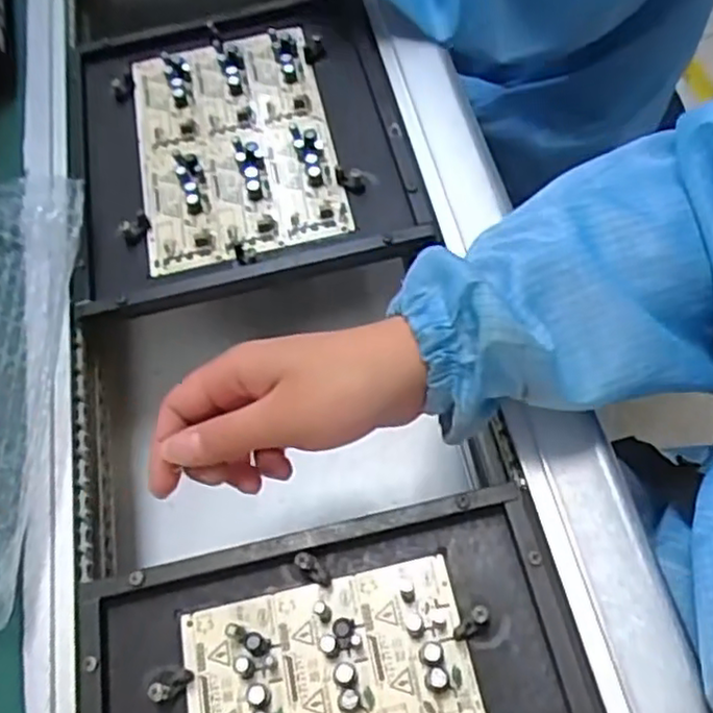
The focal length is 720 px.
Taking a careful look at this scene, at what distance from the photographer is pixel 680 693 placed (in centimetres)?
31.7

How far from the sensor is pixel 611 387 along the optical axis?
34.4 centimetres

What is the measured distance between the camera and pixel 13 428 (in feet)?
1.357

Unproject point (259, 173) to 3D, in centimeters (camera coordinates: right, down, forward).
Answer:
(-6.7, -12.5, 49.2)

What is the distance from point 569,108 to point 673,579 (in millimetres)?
484

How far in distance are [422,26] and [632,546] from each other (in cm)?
40.6

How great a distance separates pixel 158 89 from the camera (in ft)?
1.824

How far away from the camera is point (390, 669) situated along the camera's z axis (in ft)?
1.126

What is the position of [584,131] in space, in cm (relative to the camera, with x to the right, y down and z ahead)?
(22.6, -22.3, 71.6)

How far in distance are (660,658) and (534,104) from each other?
531 mm

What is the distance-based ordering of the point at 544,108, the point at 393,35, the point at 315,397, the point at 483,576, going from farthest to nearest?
the point at 544,108 → the point at 393,35 → the point at 483,576 → the point at 315,397

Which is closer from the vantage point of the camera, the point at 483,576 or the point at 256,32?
the point at 483,576

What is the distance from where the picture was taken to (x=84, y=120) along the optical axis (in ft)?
1.732

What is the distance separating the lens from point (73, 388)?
1.433ft

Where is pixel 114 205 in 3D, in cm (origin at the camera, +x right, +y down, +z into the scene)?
(-16.4, -10.2, 48.8)

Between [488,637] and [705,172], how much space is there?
248mm

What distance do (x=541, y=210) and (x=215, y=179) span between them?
0.239 m

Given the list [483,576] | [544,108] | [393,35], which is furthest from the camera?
[544,108]

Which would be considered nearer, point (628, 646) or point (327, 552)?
point (628, 646)

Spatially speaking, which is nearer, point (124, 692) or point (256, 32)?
point (124, 692)

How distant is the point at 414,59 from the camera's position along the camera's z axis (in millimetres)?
531

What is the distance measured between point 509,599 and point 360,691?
0.274ft

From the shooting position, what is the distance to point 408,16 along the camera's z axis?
541 millimetres
